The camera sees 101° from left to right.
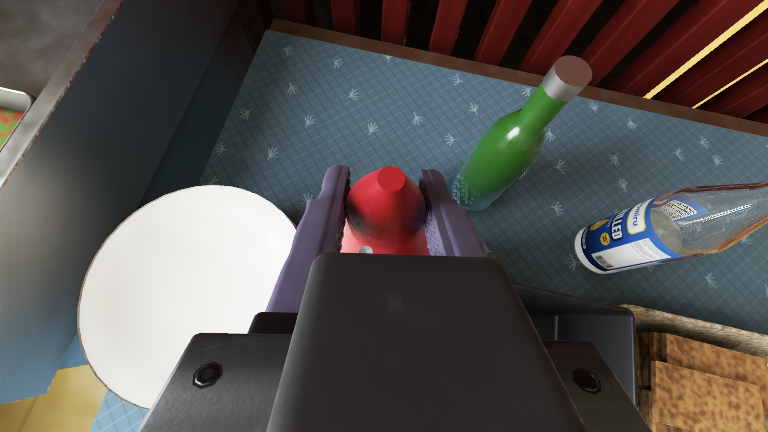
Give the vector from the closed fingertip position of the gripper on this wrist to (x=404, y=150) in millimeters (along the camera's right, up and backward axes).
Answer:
(29, 76, -288)

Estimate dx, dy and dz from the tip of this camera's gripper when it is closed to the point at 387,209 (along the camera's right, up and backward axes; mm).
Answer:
(1, -16, 49)

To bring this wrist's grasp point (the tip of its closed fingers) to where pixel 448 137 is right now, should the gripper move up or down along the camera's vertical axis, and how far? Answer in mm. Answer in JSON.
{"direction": "up", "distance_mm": 97}

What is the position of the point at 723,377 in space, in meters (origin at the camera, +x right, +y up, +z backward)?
(0.367, -0.174, -0.342)

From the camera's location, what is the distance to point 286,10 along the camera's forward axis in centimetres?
55.9

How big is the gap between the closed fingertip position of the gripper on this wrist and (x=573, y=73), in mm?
167

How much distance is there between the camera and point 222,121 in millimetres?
554

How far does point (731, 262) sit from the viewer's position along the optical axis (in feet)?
1.41

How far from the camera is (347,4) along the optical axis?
0.52 metres

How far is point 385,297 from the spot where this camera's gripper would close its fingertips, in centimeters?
12.8

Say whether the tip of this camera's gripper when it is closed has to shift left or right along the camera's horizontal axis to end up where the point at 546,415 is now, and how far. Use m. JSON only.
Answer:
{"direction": "right", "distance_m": 0.016}

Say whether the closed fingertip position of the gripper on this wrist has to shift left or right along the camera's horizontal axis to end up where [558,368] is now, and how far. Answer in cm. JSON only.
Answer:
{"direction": "right", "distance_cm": 3.2}

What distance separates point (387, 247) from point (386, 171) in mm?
38

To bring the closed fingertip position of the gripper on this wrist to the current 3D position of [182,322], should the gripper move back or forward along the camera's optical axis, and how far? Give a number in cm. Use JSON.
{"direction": "forward", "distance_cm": 11.1}

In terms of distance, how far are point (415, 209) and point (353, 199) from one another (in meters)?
0.03

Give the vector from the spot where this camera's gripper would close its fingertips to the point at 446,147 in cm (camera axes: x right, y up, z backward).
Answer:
(9.1, 8.2, -29.3)

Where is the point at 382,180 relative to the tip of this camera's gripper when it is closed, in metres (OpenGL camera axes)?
(-0.001, -0.005, 0.055)

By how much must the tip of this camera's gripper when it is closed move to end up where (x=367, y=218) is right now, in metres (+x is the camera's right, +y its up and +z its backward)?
(-0.007, -0.019, 0.042)

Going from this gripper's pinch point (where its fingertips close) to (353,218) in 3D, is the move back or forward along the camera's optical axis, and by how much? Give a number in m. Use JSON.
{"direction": "back", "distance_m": 0.034}

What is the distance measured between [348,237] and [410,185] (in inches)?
2.15
